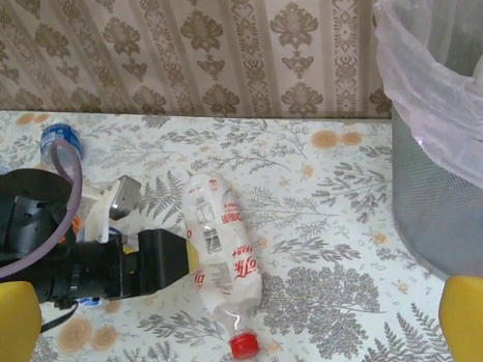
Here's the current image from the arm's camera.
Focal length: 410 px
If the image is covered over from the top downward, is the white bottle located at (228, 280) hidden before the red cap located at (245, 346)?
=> Yes.
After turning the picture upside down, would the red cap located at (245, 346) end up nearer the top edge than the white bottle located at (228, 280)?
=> Yes.
